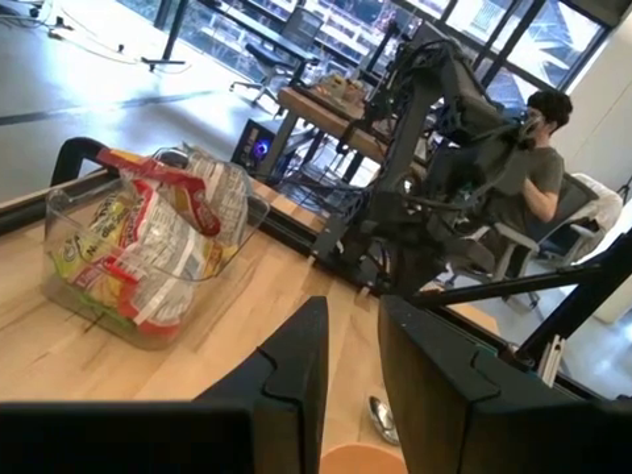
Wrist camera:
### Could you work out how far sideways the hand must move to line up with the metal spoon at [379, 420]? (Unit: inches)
2.3 to the right

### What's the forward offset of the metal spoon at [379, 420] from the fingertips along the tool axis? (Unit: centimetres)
29.4

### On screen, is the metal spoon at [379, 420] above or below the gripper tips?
below

